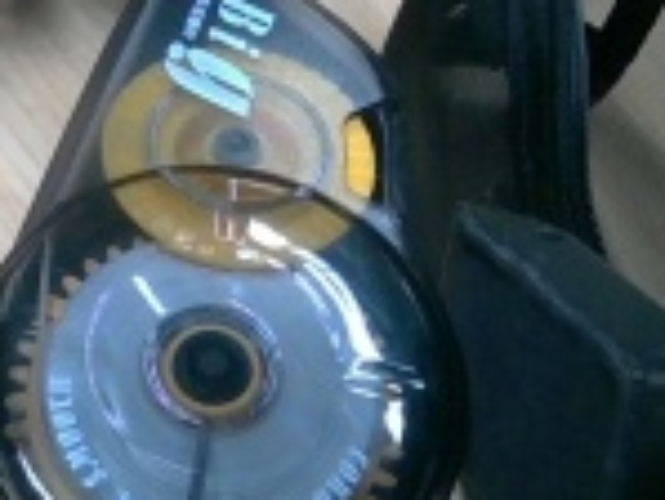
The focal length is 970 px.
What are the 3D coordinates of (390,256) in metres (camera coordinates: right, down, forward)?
(0.005, 0.001, 0.094)

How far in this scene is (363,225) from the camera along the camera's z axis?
94 millimetres

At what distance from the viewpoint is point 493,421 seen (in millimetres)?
95

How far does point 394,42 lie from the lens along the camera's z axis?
0.22m

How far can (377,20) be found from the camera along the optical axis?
0.29 metres

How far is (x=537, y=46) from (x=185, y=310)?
0.376ft

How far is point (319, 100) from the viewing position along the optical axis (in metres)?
0.10

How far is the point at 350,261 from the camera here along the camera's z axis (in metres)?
0.09

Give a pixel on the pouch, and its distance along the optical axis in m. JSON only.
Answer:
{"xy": [528, 37], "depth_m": 0.187}

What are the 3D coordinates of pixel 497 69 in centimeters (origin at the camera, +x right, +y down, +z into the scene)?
(2.8, -3.3, 18.5)

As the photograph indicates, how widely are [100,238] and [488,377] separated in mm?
38

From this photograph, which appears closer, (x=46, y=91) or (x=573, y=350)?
(x=573, y=350)

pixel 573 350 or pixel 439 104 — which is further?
pixel 439 104

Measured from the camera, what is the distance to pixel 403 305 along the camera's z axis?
93 mm

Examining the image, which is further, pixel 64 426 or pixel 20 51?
pixel 20 51

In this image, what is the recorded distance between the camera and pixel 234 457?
8.6 cm

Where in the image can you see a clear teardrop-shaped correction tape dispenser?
(211, 350)

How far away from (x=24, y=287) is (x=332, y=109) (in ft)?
0.12

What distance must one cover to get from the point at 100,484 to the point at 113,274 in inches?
0.74
